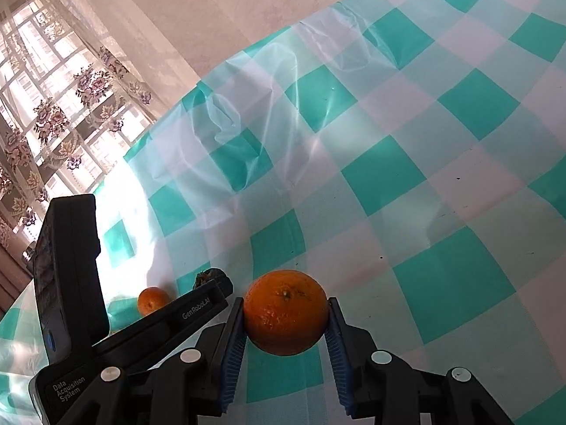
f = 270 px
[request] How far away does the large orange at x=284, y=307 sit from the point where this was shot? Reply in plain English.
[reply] It's 101 millimetres away.
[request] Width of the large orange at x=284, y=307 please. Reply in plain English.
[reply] About 34 millimetres across.
